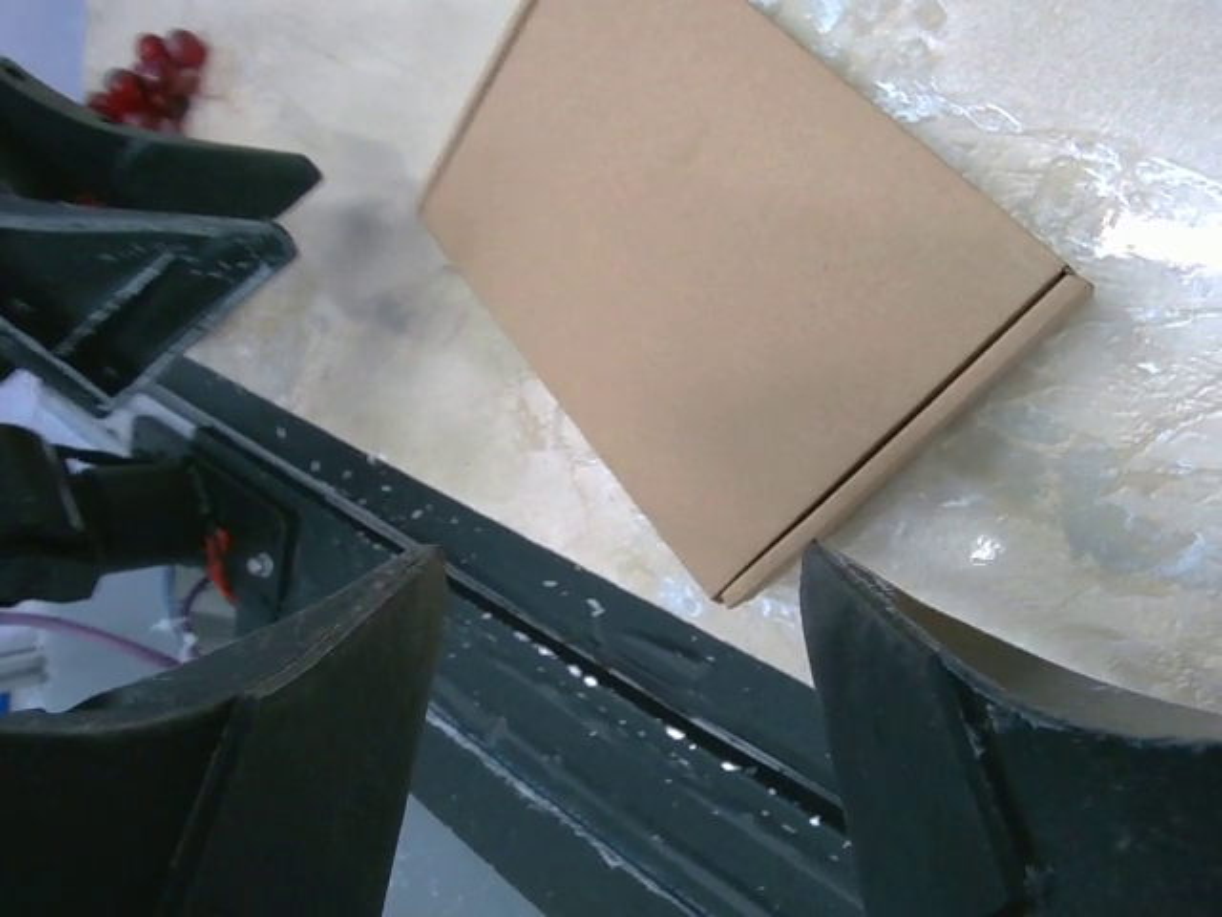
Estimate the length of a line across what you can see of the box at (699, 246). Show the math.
Actual size ~ 13.2 cm
Opposite edges: (548, 386), (862, 98)
Apparent size = sqrt((862 - 548)**2 + (386 - 98)**2) = 426 px
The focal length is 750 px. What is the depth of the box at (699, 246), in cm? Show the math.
Depth = focal length * actual size / apparent size = 750 * 13.2 / 426 = 23.2 cm
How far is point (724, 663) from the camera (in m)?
0.272
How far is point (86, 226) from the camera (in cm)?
22.6
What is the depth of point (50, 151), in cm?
28.7
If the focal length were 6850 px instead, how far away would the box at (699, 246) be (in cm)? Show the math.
Depth = focal length * actual size / apparent size = 6850 * 13.2 / 426 = 212.3 cm
